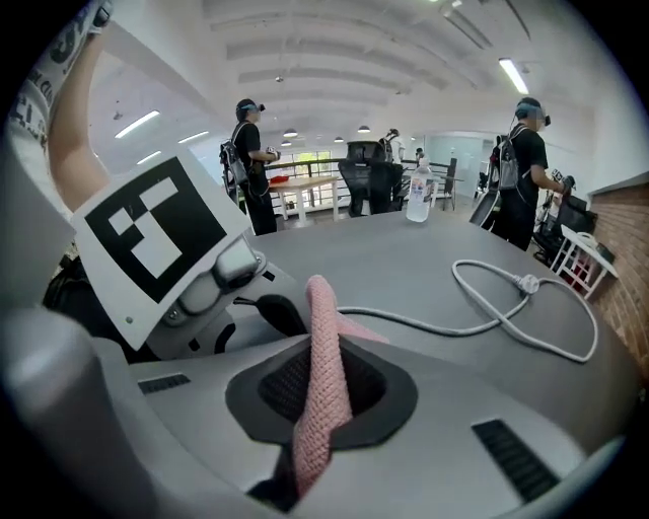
Input: Find how much deeper the surface at <420, 334> is than the surface at <360, 354> in this image. Give it in inches. A rough figure will do.
Output: 3 in.
Input: what depth is the surface at <336, 199> at
Give it in inches. A rough figure will do.
Output: 83 in.
Input: So how far away from us is the surface at <302, 231> in this picture, in inches? A rough figure will do.
Output: 18 in.
Input: Estimate the distance between the camera and the surface at <391, 172>. Give it in inches. A rough figure will do.
Output: 43 in.
Input: how far is it the surface at <302, 231> to the surface at <420, 334>
Give it in inches. A rough figure will do.
Output: 15 in.
Input: distance from camera to the surface at <464, 264>, in inches? A rough figure will do.
Output: 10 in.
Input: Tell me the distance from the viewpoint to the surface at <407, 243>. Give it in inches. A rough figure will do.
Output: 14 in.
